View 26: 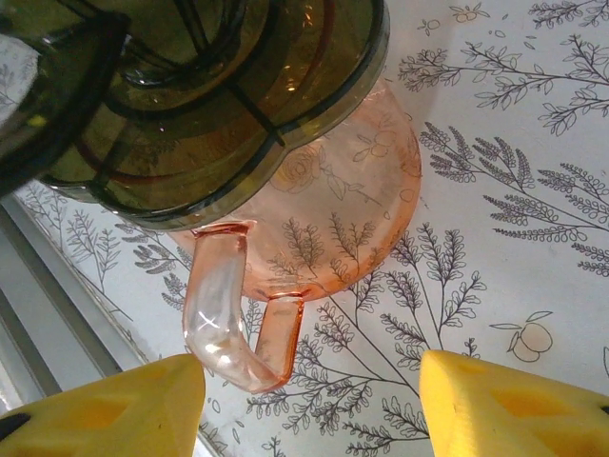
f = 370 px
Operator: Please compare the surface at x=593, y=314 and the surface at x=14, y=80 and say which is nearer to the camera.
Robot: surface at x=593, y=314
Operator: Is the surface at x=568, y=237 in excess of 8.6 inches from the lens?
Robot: No
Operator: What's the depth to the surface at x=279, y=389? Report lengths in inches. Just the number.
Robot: 5.7
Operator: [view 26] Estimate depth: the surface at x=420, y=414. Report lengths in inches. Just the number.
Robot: 5.0
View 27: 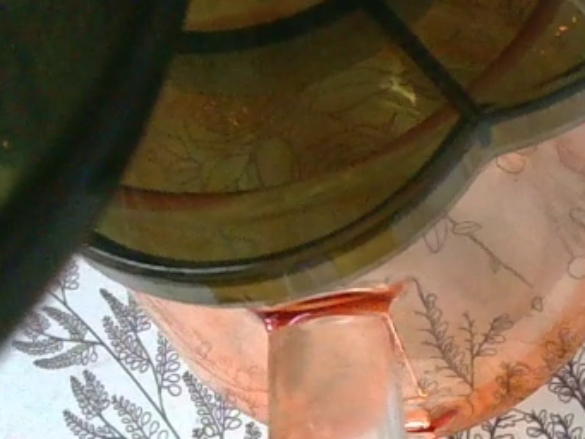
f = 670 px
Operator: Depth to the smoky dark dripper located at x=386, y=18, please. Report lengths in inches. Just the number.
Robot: 2.9
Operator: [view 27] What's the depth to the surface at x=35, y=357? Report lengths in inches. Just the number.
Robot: 6.8
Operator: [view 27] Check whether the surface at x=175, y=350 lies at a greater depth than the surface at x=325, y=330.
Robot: Yes
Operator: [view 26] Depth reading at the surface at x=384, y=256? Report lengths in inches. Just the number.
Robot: 5.9
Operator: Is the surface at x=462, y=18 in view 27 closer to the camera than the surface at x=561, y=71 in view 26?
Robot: Yes
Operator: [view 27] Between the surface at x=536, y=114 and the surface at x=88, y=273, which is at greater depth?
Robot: surface at x=88, y=273
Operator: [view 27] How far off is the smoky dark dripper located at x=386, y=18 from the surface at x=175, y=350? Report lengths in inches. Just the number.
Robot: 4.2
